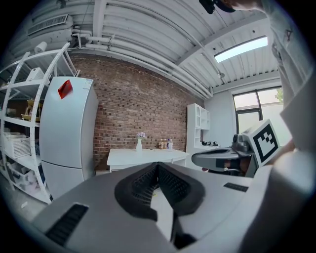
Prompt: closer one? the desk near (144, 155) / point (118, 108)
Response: The desk near (144, 155).

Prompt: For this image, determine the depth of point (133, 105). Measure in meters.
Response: 1.34 m.

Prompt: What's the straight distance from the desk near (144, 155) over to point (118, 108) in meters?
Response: 0.89 m.

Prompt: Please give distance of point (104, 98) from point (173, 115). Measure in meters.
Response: 1.50 m.

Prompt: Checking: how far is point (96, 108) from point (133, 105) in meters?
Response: 0.64 m.

